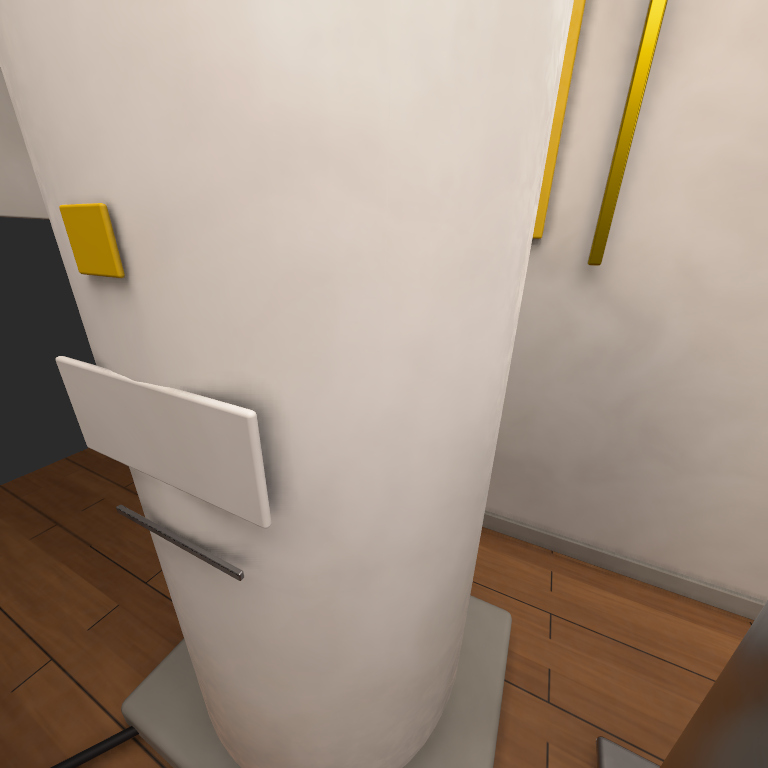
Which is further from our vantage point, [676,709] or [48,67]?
[676,709]

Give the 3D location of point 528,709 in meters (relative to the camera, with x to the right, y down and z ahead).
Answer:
(0.564, 1.269, 1.319)

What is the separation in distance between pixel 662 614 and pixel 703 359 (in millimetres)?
1271

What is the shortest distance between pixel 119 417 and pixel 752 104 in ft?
6.62

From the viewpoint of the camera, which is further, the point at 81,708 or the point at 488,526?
the point at 488,526

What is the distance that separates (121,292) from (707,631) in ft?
8.38

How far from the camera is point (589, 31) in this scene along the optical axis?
124.1 centimetres

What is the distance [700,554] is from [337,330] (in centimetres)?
225.4

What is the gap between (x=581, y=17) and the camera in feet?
3.93

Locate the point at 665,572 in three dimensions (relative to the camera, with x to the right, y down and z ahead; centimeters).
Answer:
(146.6, 98.1, 176.1)

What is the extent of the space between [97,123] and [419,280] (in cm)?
37.4

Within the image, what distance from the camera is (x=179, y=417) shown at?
0.46 meters

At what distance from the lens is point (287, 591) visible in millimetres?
580

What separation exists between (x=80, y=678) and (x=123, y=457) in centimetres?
156.2

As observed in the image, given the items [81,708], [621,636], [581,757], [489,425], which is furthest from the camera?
[621,636]

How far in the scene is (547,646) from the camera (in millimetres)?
1529

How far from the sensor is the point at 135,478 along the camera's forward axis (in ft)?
2.06

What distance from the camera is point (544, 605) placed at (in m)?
1.70

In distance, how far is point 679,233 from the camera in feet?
4.33

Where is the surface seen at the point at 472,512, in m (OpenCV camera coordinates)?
(0.188, 0.272, 0.717)

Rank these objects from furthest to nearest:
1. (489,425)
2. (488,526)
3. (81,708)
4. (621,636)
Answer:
(488,526) → (621,636) → (81,708) → (489,425)

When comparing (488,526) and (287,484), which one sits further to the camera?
(488,526)

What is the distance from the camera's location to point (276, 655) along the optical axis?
65.1 centimetres
